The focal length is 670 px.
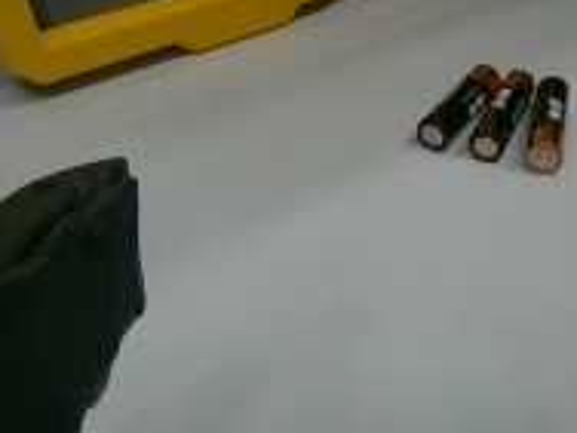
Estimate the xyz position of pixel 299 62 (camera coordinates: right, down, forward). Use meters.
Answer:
(0.006, -0.071, 0.308)

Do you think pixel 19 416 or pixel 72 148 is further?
pixel 72 148

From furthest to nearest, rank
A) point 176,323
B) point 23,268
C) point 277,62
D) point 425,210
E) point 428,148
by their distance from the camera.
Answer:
1. point 277,62
2. point 428,148
3. point 425,210
4. point 176,323
5. point 23,268

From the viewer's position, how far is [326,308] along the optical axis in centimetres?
20.3

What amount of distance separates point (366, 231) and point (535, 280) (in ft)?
0.189

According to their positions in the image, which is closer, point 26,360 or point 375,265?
point 26,360

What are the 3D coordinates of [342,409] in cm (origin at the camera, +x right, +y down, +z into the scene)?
(1.5, 5.0, 17.9)

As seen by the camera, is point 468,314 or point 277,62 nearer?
point 468,314

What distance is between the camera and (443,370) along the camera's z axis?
0.601 ft

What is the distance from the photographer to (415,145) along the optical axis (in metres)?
0.255

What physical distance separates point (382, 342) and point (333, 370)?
0.016m

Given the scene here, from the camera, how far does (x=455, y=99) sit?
253 millimetres

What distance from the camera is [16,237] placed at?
77 mm

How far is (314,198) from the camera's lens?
23.9cm

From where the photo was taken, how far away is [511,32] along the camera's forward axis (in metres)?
0.314

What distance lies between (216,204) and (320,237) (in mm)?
41

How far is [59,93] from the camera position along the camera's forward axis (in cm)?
30.3

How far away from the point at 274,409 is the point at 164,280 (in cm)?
5.9

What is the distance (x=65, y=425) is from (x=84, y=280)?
0.016m

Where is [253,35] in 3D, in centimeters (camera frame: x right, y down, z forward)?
(-1.6, -8.9, 32.9)

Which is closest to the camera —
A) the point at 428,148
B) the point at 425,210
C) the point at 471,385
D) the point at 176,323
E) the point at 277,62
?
the point at 471,385

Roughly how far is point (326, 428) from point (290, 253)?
6.2 cm

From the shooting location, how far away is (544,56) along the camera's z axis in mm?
295
